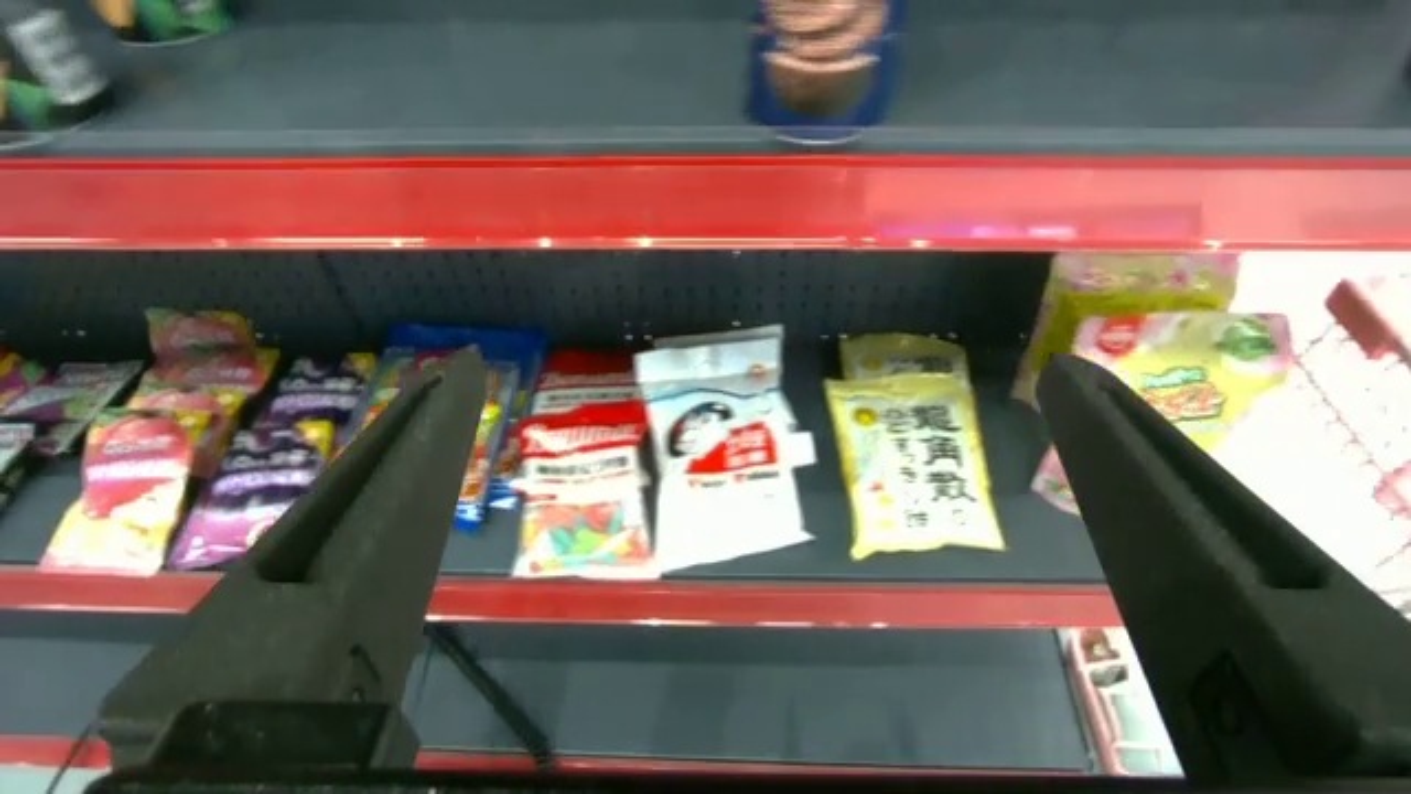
**Question:** in the photo, does the yellow packet have to go down or up to get to the blue canister?
**Answer:** up

**Question:** Is the yellow packet narrow enough for a 7 centimetres grip? True or false?
**Answer:** false

**Question:** If the blue canister stays put, does the yellow packet need a nudge closer to the camera or farther from the camera to meet it?
**Answer:** closer

